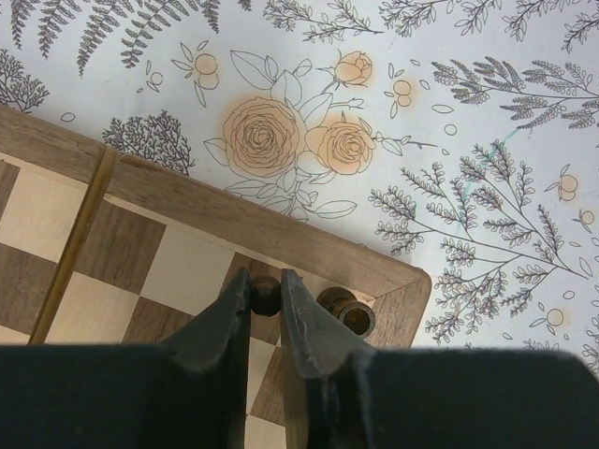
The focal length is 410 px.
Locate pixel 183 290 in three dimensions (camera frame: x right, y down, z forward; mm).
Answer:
(-47, 27, 162)

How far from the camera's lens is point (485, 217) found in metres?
0.212

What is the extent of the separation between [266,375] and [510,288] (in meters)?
0.133

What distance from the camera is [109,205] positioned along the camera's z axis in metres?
0.158

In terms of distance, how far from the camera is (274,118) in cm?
19.6

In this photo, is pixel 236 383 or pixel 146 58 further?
pixel 146 58

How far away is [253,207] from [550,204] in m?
0.157

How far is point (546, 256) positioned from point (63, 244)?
0.230 m

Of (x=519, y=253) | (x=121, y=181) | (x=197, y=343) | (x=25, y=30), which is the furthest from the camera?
(x=519, y=253)

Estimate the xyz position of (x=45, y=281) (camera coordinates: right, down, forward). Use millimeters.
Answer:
(-102, 23, 153)

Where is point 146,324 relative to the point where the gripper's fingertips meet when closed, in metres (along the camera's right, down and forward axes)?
(-0.050, 0.020, 0.011)

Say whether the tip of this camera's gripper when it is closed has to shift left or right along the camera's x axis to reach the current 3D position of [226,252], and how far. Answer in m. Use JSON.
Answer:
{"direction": "left", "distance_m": 0.018}

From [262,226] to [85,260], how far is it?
0.073 meters

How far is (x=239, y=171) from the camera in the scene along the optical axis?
0.633 ft

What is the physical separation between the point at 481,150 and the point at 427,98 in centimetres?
3.8

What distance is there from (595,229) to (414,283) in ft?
0.378

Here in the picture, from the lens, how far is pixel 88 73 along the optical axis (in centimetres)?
18.3

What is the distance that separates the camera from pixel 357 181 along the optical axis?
0.202 meters

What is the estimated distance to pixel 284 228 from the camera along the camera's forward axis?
6.68 inches

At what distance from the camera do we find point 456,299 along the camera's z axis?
0.683ft

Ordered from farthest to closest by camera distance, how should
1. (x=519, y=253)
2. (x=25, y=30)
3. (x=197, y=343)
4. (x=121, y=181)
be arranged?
(x=519, y=253) > (x=25, y=30) > (x=121, y=181) > (x=197, y=343)

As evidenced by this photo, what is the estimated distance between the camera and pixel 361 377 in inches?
1.47

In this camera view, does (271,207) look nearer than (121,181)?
No

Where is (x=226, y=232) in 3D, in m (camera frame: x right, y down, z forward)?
(-0.030, 0.003, 0.165)

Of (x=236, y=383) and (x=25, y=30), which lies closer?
(x=236, y=383)

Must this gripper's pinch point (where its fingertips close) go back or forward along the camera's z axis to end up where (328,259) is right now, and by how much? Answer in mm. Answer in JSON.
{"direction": "forward", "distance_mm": 24}

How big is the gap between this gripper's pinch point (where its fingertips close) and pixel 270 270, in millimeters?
20
